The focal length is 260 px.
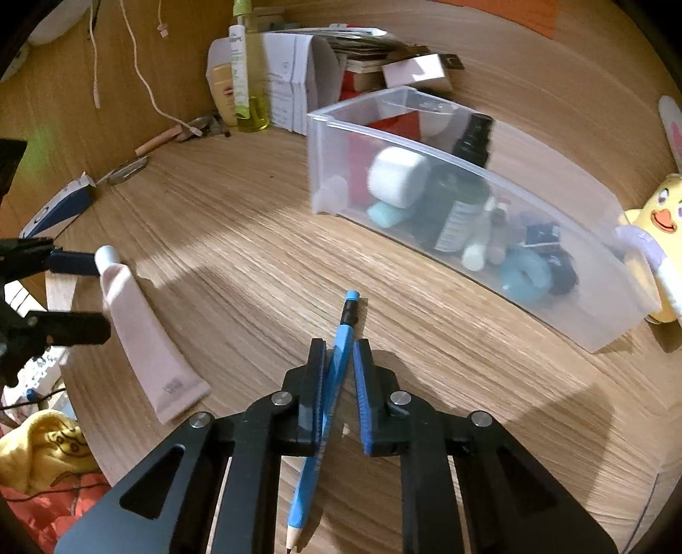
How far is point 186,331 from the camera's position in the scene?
13.3cm

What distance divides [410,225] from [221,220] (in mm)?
142

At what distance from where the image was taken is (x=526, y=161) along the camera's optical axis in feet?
0.632

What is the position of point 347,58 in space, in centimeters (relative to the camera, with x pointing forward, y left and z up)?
(22.5, -1.3, 26.3)

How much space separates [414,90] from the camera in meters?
0.210

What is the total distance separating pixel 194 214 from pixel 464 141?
0.208 meters

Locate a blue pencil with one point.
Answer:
(328, 384)

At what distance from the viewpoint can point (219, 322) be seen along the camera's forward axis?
0.455 feet

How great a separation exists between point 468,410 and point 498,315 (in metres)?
0.068

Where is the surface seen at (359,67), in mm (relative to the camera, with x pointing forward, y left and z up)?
(229, -27, 249)

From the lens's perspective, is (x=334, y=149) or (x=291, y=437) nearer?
(x=291, y=437)

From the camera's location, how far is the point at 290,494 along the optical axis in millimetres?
87

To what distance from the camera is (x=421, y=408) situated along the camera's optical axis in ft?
0.237

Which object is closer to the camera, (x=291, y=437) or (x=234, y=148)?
(x=291, y=437)

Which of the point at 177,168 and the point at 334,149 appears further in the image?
the point at 177,168

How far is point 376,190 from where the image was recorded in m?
0.154

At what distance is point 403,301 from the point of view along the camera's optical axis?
15.1 cm

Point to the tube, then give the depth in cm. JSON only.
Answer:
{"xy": [145, 337], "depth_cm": 11.8}

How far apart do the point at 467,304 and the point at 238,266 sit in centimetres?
14.8

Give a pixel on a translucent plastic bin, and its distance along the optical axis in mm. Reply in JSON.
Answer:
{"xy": [554, 294], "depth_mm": 122}
